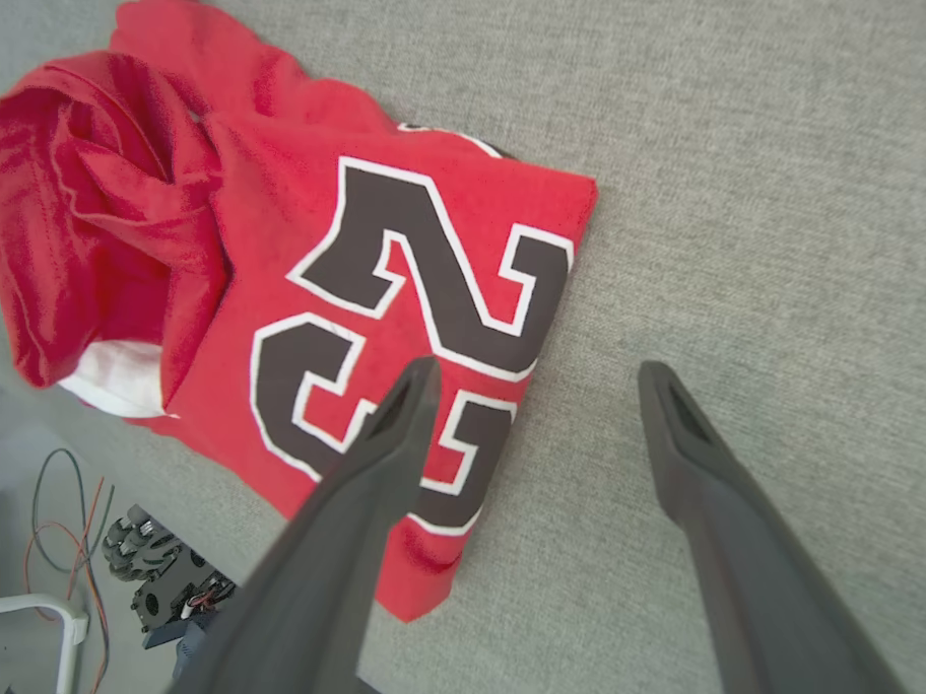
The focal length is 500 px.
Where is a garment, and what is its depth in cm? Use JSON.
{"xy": [224, 208], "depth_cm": 15.7}
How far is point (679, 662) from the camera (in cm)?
14.3
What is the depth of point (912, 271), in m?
0.115
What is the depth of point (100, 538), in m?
0.907
